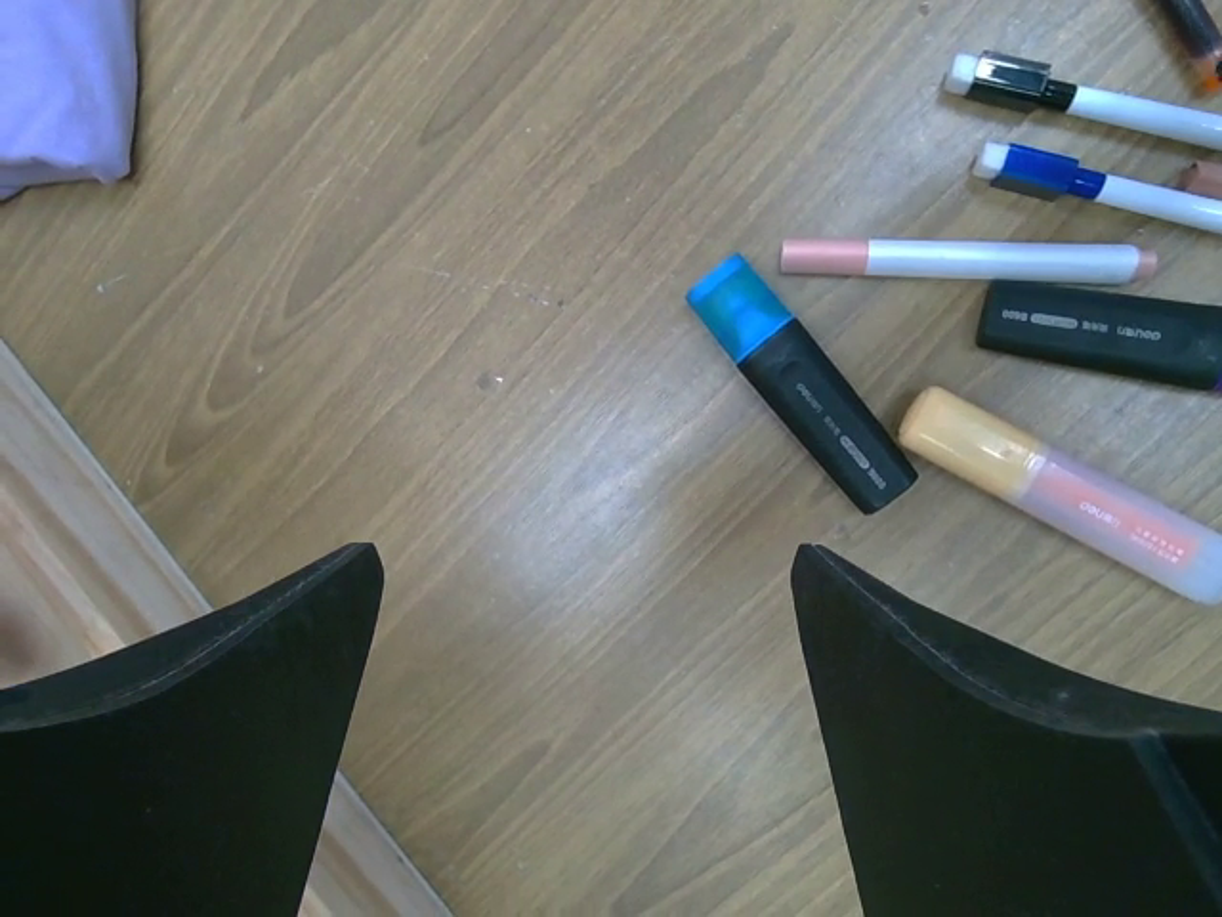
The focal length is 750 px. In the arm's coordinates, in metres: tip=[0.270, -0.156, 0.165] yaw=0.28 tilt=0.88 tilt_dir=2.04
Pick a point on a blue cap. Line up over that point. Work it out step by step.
Blue cap: at (732, 300)
Where the gripper would land: (684, 511)
Error right in the image ≈ 0.020 m
Error up in the image ≈ 0.077 m
Image right, in the arm's axes = (cos(yaw), sin(yaw)) = (cos(0.28), sin(0.28)) = (0.961, 0.276)
Image up, in the arm's axes = (-sin(yaw), cos(yaw)) = (-0.276, 0.961)
Move = error right * image right + error up * image up = 0.020 * (0.961, 0.276) + 0.077 * (-0.276, 0.961) = (-0.002, 0.080) m
Target = tip + move = (0.270, -0.156) + (-0.002, 0.080) = (0.268, -0.076) m
Distance to move = sqrt((-0.002)^2 + 0.080^2) = 0.080 m
Already lined up (within 0.02 m)? 0.080 >= 0.02, so no
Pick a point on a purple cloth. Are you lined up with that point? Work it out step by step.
Purple cloth: at (65, 48)
Where the gripper would land: (684, 511)
Error right in the image ≈ -0.253 m
Error up in the image ≈ 0.192 m
Image right, in the arm's axes = (cos(yaw), sin(yaw)) = (cos(0.28), sin(0.28)) = (0.961, 0.276)
Image up, in the arm's axes = (-sin(yaw), cos(yaw)) = (-0.276, 0.961)
Move = error right * image right + error up * image up = -0.253 * (0.961, 0.276) + 0.192 * (-0.276, 0.961) = (-0.296, 0.115) m
Target = tip + move = (0.270, -0.156) + (-0.296, 0.115) = (-0.026, -0.041) m
Distance to move = sqrt((-0.296)^2 + 0.115^2) = 0.318 m
Lined up (within 0.02 m)? 0.318 >= 0.02, so no
